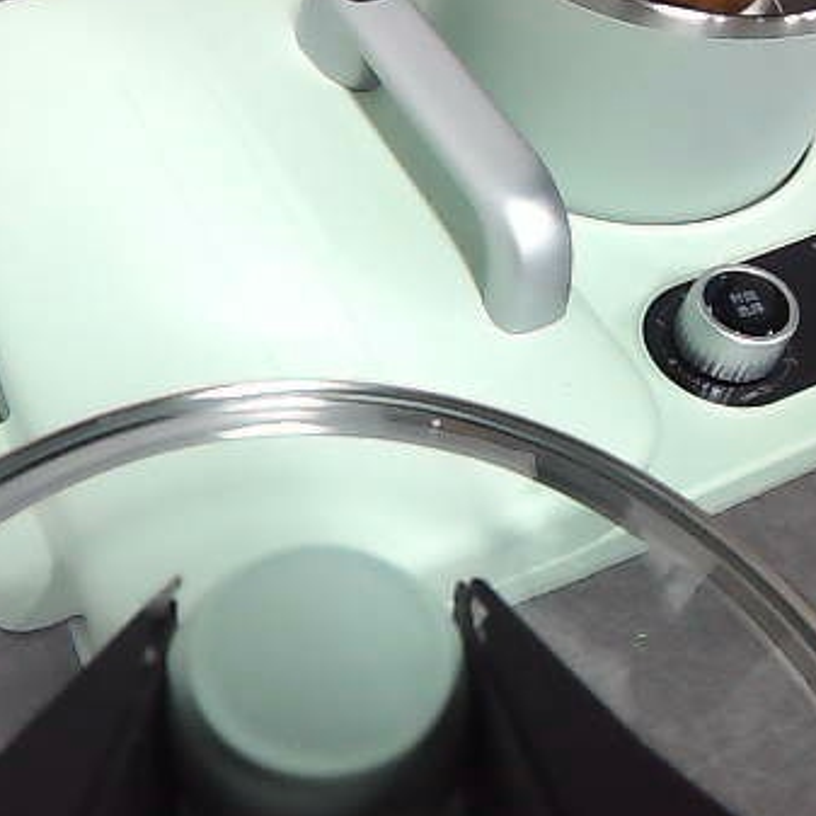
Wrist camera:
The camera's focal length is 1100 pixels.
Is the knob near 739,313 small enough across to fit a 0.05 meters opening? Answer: Yes
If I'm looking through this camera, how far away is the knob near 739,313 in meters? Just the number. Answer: 0.341
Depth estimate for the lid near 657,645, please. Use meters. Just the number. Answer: 0.341
